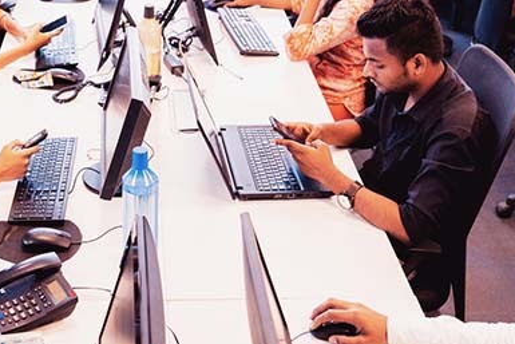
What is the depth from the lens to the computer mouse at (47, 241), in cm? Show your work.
Opposite edges: (21, 240), (72, 239)
Real size across the view ≈ 12.4 cm
Size in the image = √((72 − 21)² + (240 − 239)²) = 51 px
Focal length ≈ 850 px
Distance from the camera = focal length × real size / size in the image = 850 × 12.4 / 51 = 206.7 cm
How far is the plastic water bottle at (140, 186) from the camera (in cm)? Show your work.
Opposite edges: (143, 144), (158, 240)
Real size across the view ≈ 24.0 cm
Size in the image = √((158 − 143)² + (240 − 144)²) = 97 px
Distance from the camera = focal length × real size / size in the image = 850 × 24.0 / 97 = 210.3 cm
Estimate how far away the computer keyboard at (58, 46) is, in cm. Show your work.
Opposite edges: (69, 20), (69, 69)
Real size across the view ≈ 18.2 cm
Size in the image = 69 − 20 = 49 px
Distance from the camera = focal length × real size / size in the image = 850 × 18.2 / 49 = 315.7 cm
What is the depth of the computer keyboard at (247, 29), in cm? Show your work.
Opposite edges: (216, 9), (279, 53)
Real size across the view ≈ 30.6 cm
Size in the image = √((279 − 216)² + (53 − 9)²) = 77 px
Distance from the camera = focal length × real size / size in the image = 850 × 30.6 / 77 = 337.8 cm
